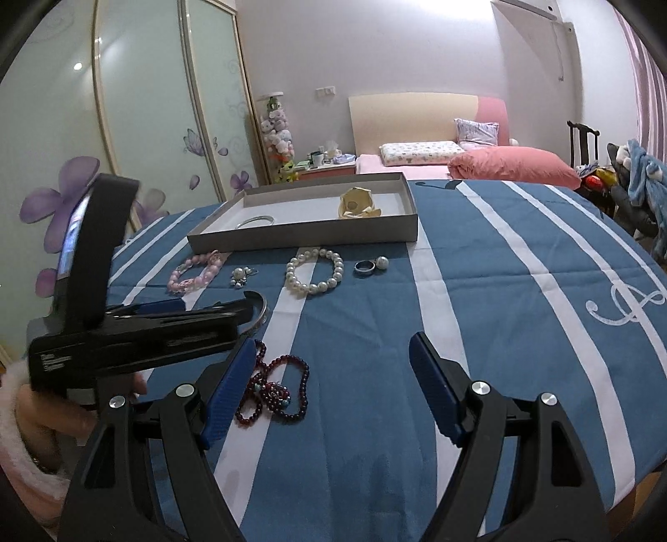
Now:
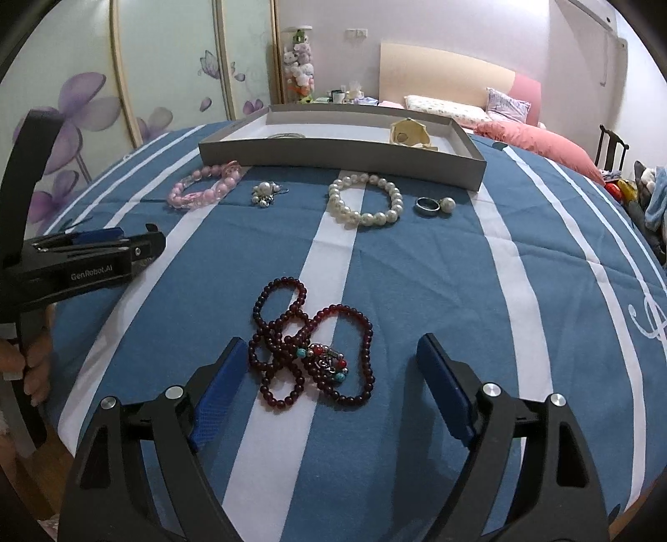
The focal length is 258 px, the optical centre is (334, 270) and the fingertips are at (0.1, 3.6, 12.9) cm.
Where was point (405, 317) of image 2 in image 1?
[335, 359]
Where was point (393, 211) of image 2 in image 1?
[333, 278]
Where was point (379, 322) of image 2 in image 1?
[315, 365]
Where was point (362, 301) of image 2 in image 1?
[304, 351]
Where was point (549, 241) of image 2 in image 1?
[485, 270]
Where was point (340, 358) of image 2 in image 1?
[284, 390]
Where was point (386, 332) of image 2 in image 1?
[319, 371]
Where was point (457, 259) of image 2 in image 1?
[385, 308]
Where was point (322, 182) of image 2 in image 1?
[283, 261]
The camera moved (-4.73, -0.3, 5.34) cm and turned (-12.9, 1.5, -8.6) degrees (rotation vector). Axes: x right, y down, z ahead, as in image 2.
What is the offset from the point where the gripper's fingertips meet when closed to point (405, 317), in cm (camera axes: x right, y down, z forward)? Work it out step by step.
Match in image 1: (335, 359)
Lens distortion: small
Without the rotation = (335, 359) rotated by (12.9, -1.5, 8.6) degrees = (320, 297)
Parallax in x = 320 - 405 = -85 px
Pixels from centre = 320 - 334 = -14 px
Depth = (focal length · move right - pixels from centre · move ahead) / parallax = (258 · (-4.73) - (-14) · 5.34) / (-85) = (-1220.34 - (-74.76)) / (-85) = -1145.58 / (-85) = 13.5 cm
Right of the camera ≈ 3.9 cm
Down from the camera ≈ 2.5 cm
From the fingertips = (right, down, depth) - fingertips = (3.9, 2.5, 13.5) - (0.1, 3.6, 12.9) = (3.8, -1.1, 0.6) cm
Would the fingertips close on that exact spot? maybe
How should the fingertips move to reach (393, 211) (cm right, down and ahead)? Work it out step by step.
Match in image 1: (333, 278)
Lens distortion: small
Without the rotation = (333, 278) rotated by (12.9, -1.5, 8.6) degrees = (329, 219)
Parallax in x = 329 - 393 = -64 px
Pixels from centre = 329 - 334 = -5 px
Depth = (focal length · move right - pixels from centre · move ahead) / parallax = (258 · (-4.73) - (-5) · 5.34) / (-64) = (-1220.34 - (-26.7)) / (-64) = -1193.64 / (-64) = 18.7 cm
Right of the camera ≈ 4.4 cm
Down from the camera ≈ -4.5 cm
From the fingertips = (right, down, depth) - fingertips = (4.4, -4.5, 18.7) - (0.1, 3.6, 12.9) = (4.3, -8.1, 5.8) cm
Would the fingertips close on that exact spot? no
